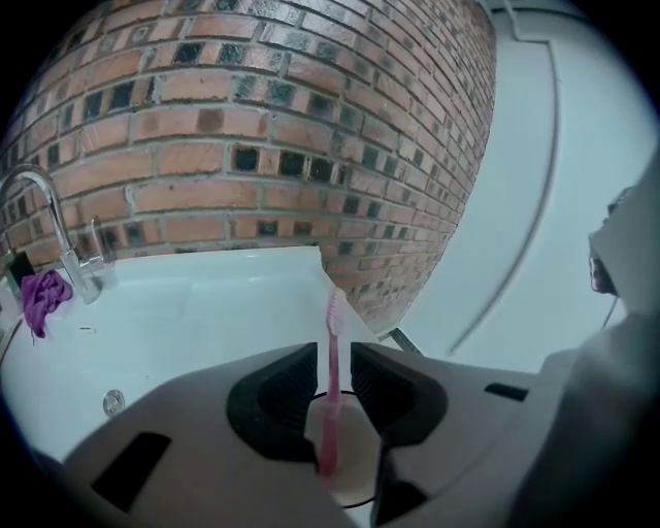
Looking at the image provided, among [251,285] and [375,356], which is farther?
[251,285]

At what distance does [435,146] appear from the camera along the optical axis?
38.1cm

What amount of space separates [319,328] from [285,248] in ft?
0.650

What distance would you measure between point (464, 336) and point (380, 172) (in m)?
1.048

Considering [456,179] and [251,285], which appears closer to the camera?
[251,285]

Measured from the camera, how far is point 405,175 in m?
0.394

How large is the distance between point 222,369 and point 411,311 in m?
1.224

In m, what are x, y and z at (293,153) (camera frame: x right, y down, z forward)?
(-0.074, -0.209, 0.244)

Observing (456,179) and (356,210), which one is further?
(456,179)

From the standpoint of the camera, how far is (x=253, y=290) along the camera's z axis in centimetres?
26.4

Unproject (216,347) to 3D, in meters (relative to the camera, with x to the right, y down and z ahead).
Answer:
(-0.158, 0.108, 0.167)

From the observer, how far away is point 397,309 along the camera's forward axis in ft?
3.162

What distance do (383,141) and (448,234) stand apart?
2.301 feet

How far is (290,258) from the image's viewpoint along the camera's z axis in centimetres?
33.9

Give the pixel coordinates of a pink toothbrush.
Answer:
[334,356]

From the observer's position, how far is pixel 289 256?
13.35 inches

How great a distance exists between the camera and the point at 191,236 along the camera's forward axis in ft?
0.758

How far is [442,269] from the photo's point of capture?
85.8 cm

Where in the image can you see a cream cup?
(351, 470)
